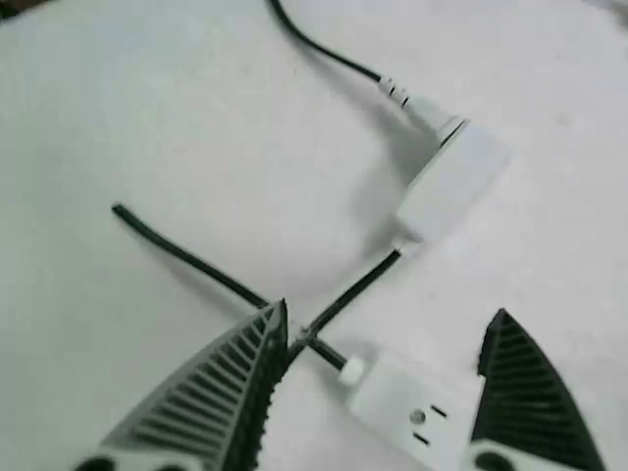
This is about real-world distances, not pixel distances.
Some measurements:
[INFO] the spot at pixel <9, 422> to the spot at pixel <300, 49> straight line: 0.23 meters
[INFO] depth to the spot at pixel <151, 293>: 0.21 meters
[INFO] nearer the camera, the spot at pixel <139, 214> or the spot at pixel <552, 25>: the spot at pixel <552, 25>
